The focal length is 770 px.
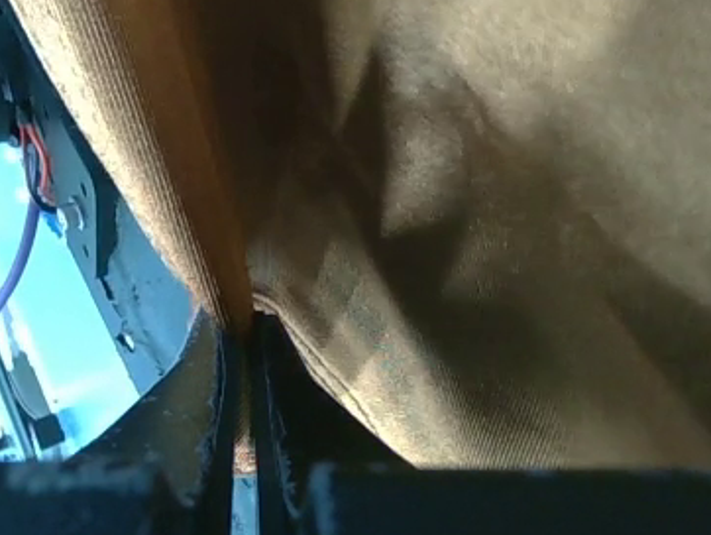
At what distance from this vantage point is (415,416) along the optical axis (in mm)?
147

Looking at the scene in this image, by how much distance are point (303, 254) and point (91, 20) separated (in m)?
0.065

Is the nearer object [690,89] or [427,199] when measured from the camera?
[690,89]

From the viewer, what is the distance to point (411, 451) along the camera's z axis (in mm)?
152

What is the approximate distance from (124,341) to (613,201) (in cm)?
24.6

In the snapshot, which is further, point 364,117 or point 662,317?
point 364,117

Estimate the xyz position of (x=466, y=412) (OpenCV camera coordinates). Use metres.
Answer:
(0.018, 0.024, 0.132)

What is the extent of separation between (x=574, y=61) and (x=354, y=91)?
0.042m

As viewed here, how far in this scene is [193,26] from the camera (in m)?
0.135

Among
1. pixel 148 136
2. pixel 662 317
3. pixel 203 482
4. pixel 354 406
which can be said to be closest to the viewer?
pixel 203 482

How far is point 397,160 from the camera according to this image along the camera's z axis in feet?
0.400

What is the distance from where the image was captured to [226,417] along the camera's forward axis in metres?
0.090

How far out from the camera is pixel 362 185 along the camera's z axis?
132 millimetres

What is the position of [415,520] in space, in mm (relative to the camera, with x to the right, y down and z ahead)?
(2, 10, 33)

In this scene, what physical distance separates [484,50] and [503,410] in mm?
55

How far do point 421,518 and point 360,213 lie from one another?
104 mm

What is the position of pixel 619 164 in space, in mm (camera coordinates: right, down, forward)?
(30, -12, 91)

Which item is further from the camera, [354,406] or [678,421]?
[354,406]

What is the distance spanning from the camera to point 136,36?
0.112 m

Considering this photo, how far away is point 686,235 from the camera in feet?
0.286

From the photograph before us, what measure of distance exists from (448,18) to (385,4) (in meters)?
0.012

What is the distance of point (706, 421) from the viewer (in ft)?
0.307

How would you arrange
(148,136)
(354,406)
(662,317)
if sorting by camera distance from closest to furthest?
(662,317), (148,136), (354,406)
